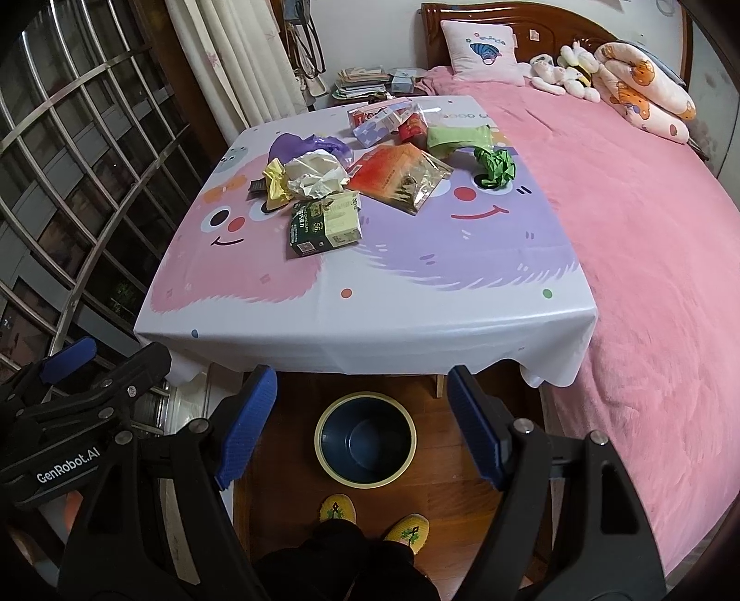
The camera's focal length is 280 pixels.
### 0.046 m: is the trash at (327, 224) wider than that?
Yes.

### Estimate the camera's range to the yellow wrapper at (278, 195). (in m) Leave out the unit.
0.421

